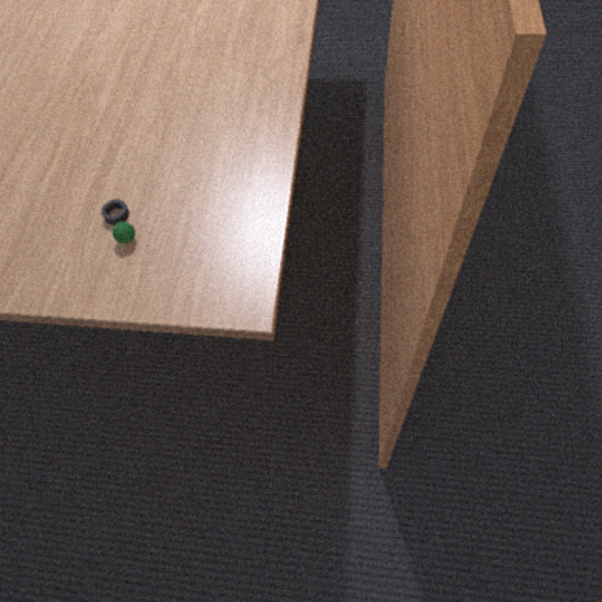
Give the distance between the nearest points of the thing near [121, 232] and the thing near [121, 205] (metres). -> 0.021
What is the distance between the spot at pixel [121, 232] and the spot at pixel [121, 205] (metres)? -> 0.083
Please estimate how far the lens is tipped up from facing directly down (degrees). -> 29
